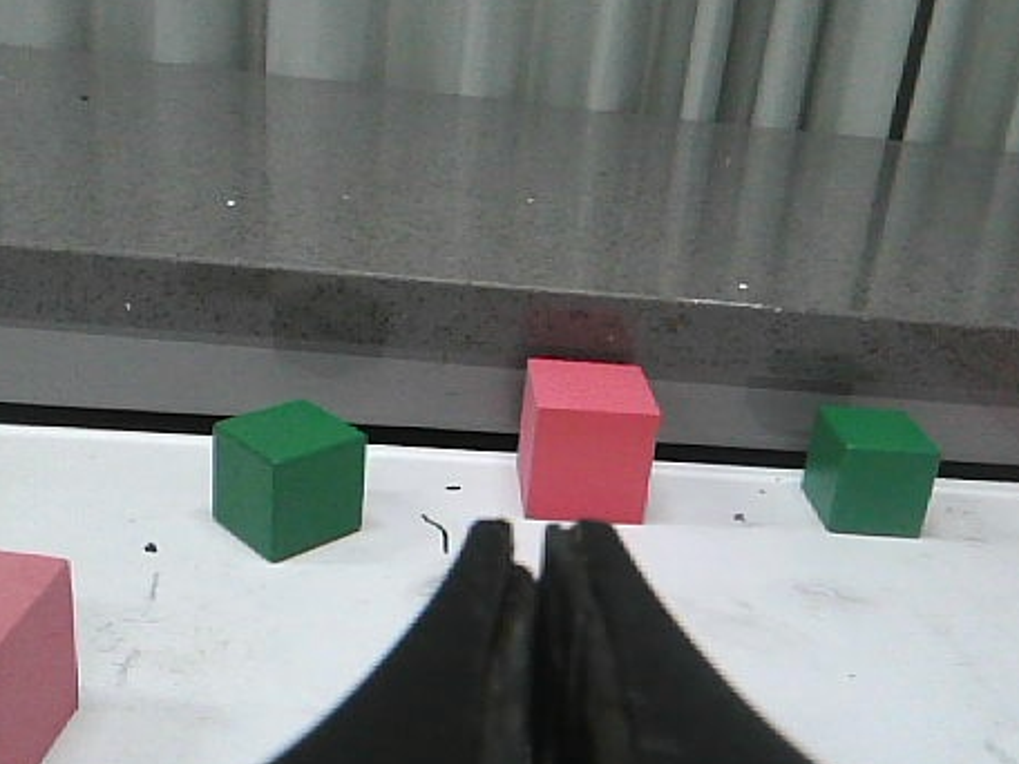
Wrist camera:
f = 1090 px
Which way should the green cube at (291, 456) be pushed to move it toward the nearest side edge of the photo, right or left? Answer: left
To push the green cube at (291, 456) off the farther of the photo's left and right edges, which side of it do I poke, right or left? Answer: left
